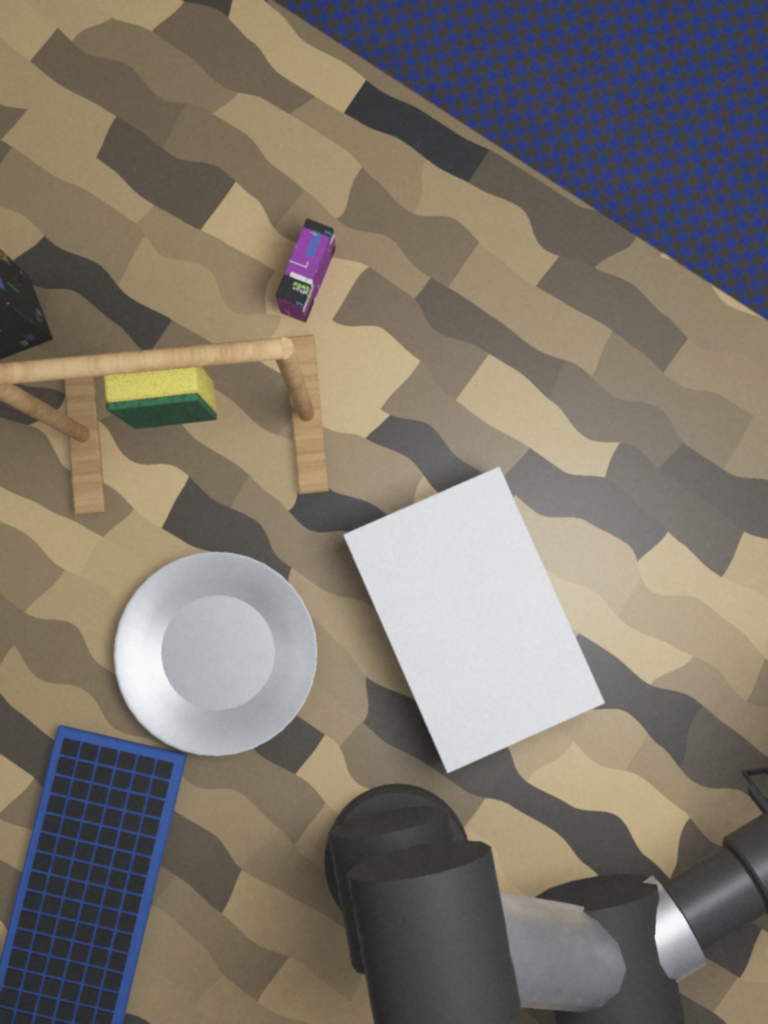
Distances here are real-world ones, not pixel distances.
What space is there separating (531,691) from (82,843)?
464 millimetres

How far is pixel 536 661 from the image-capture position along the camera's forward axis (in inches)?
45.58

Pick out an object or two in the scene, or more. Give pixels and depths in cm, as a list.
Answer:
- plate (215, 653): 123.7 cm

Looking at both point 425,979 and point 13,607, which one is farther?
point 13,607

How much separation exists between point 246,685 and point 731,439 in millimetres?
551

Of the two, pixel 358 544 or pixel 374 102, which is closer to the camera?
pixel 358 544

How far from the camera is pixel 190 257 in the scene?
1268 millimetres

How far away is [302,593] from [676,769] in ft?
1.359

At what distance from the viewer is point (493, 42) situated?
201.2 centimetres

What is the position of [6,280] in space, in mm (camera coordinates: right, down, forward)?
(-347, -213, 1136)

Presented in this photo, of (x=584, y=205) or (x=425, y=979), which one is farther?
(x=584, y=205)

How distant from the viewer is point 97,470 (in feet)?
4.069

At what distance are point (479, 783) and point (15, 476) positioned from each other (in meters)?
0.560

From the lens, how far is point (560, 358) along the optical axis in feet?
4.149

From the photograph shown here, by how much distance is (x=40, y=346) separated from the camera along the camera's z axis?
4.134 feet

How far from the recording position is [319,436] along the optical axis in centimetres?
124.5

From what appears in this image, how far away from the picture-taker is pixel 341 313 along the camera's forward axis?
126.5 cm

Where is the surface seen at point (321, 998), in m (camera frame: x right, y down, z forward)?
(-0.062, 0.480, 1.220)
